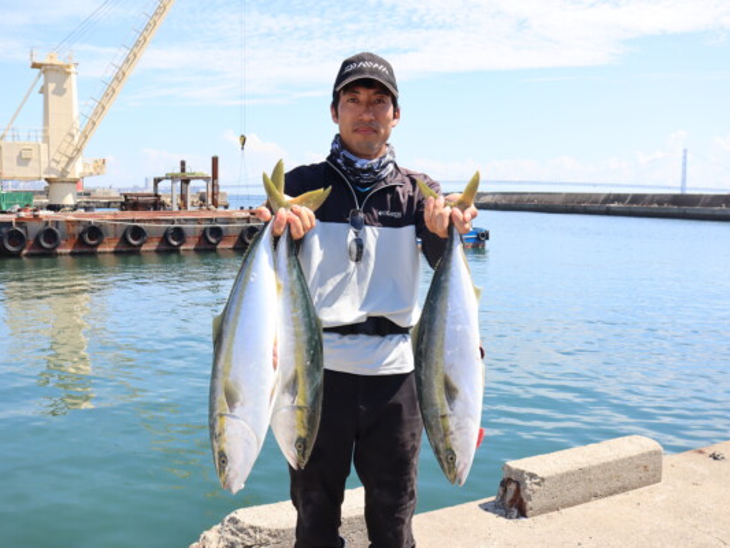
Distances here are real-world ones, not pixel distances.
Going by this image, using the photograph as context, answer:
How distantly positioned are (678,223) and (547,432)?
64295 millimetres

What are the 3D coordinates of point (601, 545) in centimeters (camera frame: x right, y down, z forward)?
(144, 165, 410)

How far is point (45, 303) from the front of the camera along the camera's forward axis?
18763mm

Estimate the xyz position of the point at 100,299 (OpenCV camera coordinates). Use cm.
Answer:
(-767, 74, 1949)

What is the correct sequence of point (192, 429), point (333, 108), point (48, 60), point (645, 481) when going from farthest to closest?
1. point (48, 60)
2. point (192, 429)
3. point (645, 481)
4. point (333, 108)

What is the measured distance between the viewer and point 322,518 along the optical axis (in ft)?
9.62

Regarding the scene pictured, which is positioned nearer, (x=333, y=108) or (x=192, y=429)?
(x=333, y=108)

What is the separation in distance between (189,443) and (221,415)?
6023 mm

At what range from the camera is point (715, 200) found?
73602mm

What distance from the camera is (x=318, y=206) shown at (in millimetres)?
2828

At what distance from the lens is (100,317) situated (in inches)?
667

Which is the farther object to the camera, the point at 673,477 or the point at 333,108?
the point at 673,477

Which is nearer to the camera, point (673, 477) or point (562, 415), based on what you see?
point (673, 477)

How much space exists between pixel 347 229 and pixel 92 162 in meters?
46.1

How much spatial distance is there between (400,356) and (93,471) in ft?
18.5

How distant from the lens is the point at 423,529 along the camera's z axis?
14.0 ft

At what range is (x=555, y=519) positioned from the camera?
4.46 metres

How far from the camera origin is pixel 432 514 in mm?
4504

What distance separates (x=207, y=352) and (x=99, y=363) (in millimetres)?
1933

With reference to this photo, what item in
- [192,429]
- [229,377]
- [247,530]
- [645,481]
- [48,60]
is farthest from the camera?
[48,60]

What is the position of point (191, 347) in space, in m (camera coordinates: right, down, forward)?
(-3.43, 1.44, 13.25)

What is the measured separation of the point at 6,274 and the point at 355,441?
80.9ft

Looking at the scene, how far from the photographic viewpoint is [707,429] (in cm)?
903
